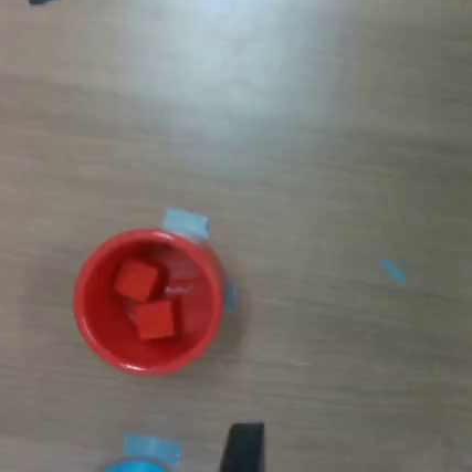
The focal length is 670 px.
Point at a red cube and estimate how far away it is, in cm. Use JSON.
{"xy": [154, 316], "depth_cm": 48.1}
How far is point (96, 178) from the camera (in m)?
0.51
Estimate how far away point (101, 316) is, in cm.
46.3
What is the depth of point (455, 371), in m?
0.52
